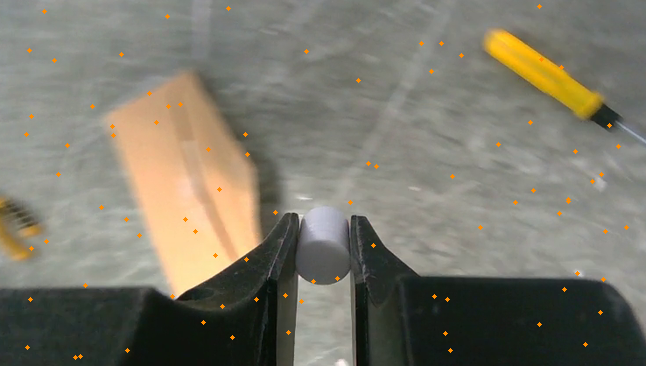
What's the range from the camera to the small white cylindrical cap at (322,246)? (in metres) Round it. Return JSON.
{"value_m": 0.13}
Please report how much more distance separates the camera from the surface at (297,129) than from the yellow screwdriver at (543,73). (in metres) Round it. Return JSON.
{"value_m": 0.09}
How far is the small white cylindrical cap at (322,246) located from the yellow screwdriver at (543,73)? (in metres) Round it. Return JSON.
{"value_m": 0.21}
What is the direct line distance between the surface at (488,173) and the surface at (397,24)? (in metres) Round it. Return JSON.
{"value_m": 0.13}
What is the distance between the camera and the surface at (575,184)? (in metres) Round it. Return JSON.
{"value_m": 0.26}
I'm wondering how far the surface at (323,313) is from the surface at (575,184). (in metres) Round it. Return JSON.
{"value_m": 0.24}
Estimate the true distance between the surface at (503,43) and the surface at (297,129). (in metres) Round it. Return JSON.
{"value_m": 0.17}
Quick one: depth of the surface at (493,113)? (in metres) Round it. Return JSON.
{"value_m": 0.27}
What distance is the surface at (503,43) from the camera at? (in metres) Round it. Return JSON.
{"value_m": 0.25}
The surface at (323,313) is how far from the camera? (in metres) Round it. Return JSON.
{"value_m": 0.36}
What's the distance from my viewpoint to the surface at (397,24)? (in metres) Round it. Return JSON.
{"value_m": 0.28}
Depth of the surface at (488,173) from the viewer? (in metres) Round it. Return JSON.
{"value_m": 0.28}
